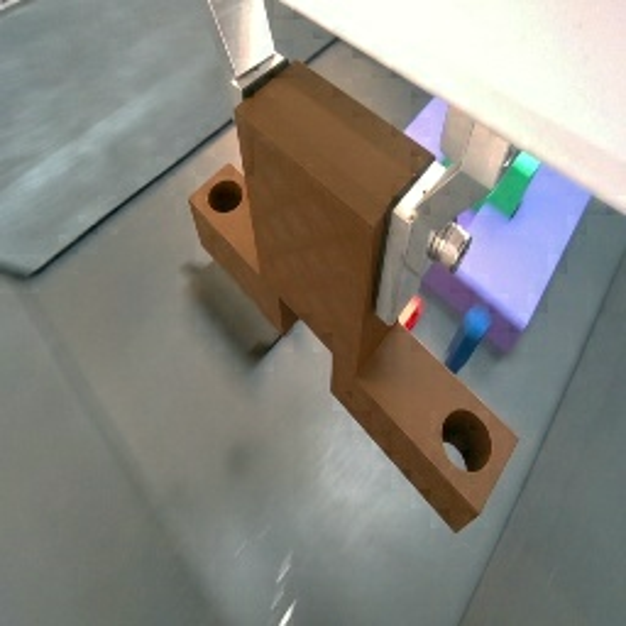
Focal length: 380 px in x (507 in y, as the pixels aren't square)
Can you tell how far the surface at (421, 20) is from the camera?
Approximately 65 millimetres.
For this image, determine the depth of the surface at (294, 580).
Approximately 351 millimetres.
For this image, determine the depth of the surface at (500, 517).
Approximately 379 millimetres.
